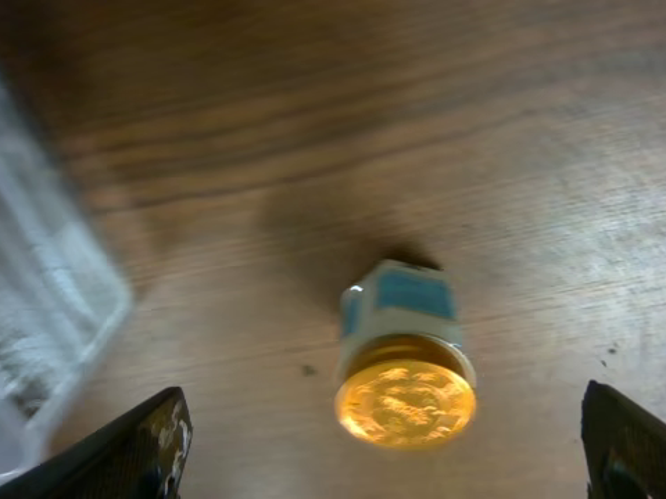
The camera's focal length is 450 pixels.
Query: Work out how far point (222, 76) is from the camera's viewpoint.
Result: 13.7 centimeters.
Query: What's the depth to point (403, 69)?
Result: Roughly 13.1 centimeters.
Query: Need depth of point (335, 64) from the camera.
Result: Roughly 13.2 centimeters.
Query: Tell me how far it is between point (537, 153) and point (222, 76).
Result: Looks like 10.0 centimeters.
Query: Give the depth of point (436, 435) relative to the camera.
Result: 13.3 centimeters or so.
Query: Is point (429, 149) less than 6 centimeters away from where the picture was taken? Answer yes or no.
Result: No
